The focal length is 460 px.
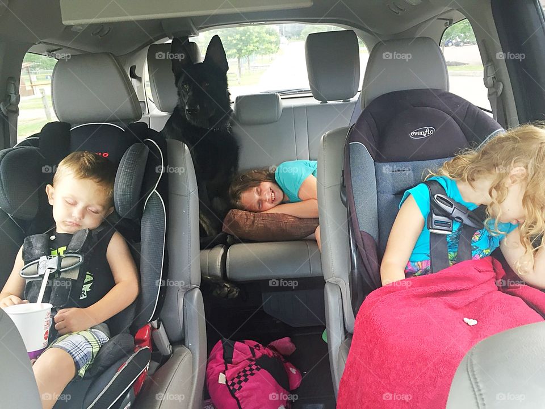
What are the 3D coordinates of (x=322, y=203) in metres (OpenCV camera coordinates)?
(0.20, 0.00, 1.86)

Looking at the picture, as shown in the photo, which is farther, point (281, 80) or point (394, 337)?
point (281, 80)

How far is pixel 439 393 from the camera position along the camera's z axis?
1.14m

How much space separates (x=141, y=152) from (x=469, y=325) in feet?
4.12

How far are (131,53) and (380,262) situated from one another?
7.97 feet

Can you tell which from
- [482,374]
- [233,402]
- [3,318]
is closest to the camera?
[482,374]

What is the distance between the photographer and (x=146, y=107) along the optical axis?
135 inches

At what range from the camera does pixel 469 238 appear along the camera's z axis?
5.42ft

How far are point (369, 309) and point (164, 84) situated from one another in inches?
90.2

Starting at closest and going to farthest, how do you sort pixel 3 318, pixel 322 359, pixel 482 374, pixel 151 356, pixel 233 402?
1. pixel 482 374
2. pixel 3 318
3. pixel 151 356
4. pixel 233 402
5. pixel 322 359

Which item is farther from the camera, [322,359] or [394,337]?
[322,359]

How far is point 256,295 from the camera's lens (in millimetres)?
2695

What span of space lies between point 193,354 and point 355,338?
0.67m

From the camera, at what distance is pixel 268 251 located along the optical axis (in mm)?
2477

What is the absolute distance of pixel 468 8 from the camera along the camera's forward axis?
2.14 metres

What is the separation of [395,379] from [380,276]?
18.0 inches

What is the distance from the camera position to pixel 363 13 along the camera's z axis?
299cm

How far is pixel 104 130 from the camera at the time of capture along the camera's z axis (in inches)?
71.1

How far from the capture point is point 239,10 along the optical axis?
1.72 meters

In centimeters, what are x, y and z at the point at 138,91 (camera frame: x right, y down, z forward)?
(-95, -81, 326)

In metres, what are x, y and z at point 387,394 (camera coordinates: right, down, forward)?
(0.31, 0.52, 1.25)

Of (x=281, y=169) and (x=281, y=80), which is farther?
(x=281, y=80)

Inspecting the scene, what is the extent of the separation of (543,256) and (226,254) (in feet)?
5.03
